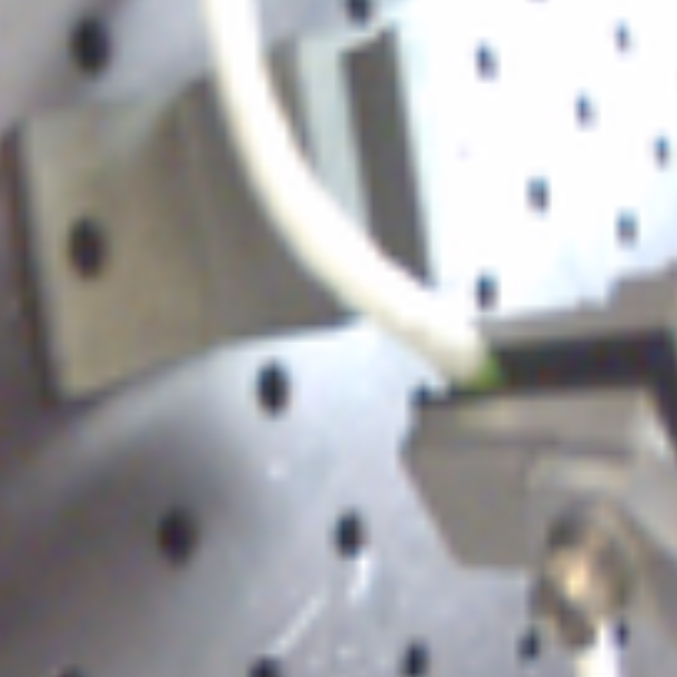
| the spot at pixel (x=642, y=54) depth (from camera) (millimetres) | 243 |
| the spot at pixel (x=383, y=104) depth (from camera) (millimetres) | 147 |
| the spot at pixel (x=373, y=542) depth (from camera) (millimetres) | 177 |
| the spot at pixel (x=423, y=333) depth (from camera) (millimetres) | 131 |
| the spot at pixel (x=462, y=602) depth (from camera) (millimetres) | 193 |
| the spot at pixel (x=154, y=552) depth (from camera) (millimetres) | 148 |
